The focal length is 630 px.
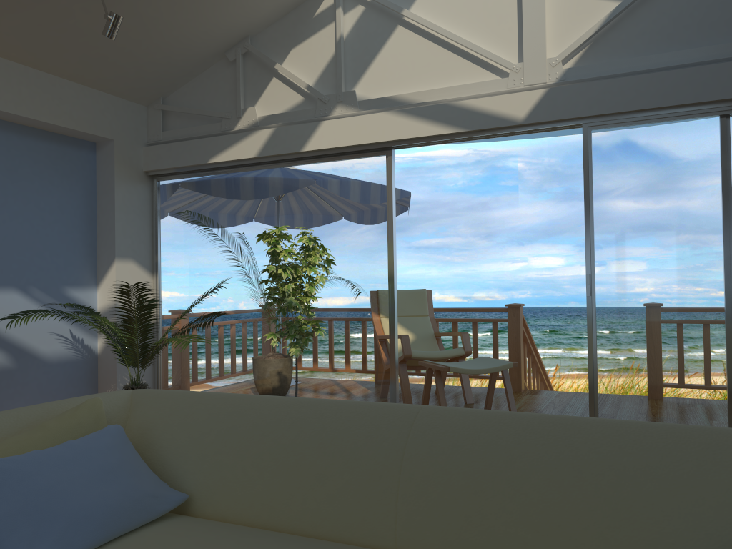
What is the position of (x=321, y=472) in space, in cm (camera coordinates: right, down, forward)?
(-12, 55, 176)

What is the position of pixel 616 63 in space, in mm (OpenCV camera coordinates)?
(1481, -1249, 3748)

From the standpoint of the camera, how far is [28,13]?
3.87 m

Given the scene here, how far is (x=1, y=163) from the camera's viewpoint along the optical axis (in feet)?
14.3

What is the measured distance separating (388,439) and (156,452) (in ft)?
2.58

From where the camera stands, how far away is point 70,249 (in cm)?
484

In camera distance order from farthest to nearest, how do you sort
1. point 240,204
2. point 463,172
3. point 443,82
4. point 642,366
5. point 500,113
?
point 463,172, point 240,204, point 443,82, point 500,113, point 642,366

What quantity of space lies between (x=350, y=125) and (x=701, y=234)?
2.33 m

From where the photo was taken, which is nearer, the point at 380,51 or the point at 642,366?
the point at 642,366

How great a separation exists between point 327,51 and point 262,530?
3710 millimetres

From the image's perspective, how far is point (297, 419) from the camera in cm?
191

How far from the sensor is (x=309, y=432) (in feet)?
6.07

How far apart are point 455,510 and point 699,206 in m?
2.77

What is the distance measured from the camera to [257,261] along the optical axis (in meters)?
4.91

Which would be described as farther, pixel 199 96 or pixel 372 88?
pixel 199 96

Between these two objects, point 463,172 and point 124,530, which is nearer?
point 124,530

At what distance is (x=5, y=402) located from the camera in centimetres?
434

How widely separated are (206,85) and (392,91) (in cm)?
165

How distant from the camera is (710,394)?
3.54 meters

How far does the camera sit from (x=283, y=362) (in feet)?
15.8

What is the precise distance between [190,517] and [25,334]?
10.6 ft

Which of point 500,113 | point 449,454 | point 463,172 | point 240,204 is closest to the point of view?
point 449,454

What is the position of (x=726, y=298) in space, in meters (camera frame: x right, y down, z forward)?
(2.00, 0.13, 3.51)
